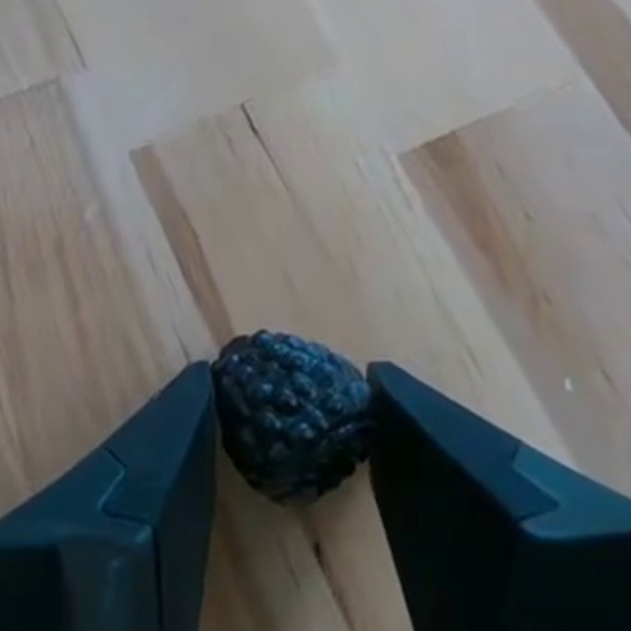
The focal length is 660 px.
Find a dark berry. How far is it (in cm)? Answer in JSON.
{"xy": [290, 412], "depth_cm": 9.8}
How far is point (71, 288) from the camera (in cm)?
11.8
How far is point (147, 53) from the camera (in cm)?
13.2
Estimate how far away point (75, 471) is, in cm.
7.0
